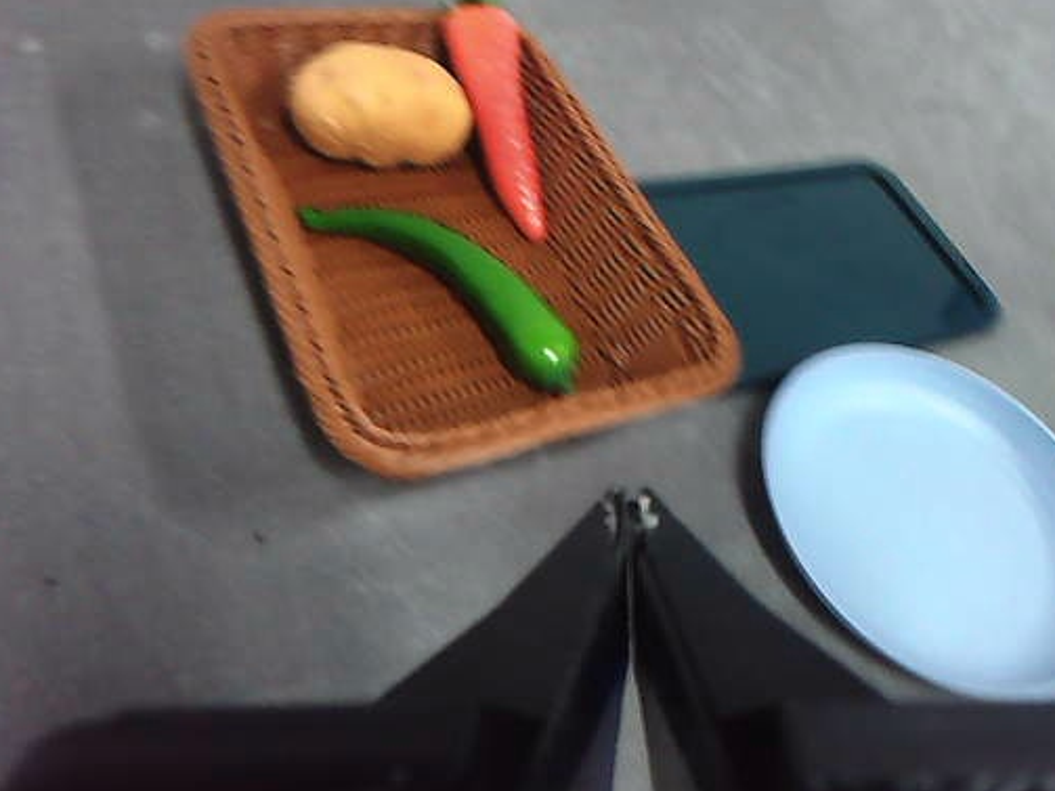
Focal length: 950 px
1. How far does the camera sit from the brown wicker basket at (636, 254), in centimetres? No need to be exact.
48cm
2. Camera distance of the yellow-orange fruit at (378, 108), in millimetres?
480mm
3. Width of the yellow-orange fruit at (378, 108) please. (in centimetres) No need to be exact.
6cm
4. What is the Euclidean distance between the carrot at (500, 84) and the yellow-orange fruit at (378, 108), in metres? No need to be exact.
0.07m
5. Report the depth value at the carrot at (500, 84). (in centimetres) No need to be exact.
52cm
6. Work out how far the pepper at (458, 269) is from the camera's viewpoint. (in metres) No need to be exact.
0.46m
